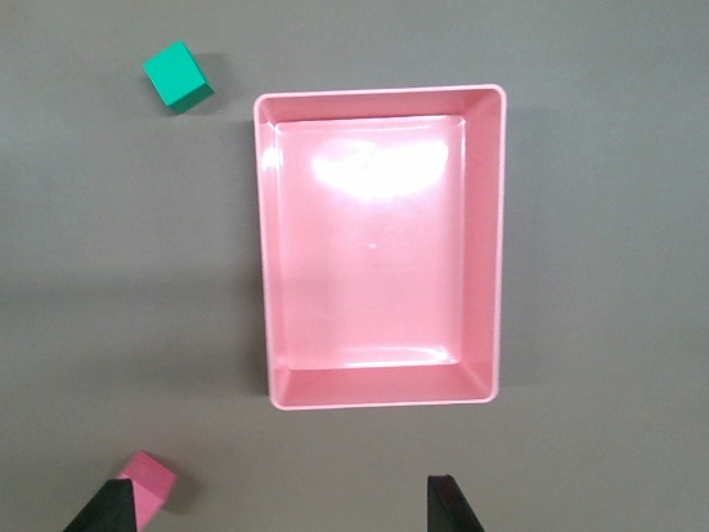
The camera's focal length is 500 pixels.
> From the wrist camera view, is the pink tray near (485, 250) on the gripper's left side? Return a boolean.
False
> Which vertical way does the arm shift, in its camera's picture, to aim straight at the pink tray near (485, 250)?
Up.
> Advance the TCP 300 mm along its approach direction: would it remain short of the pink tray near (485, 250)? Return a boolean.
True
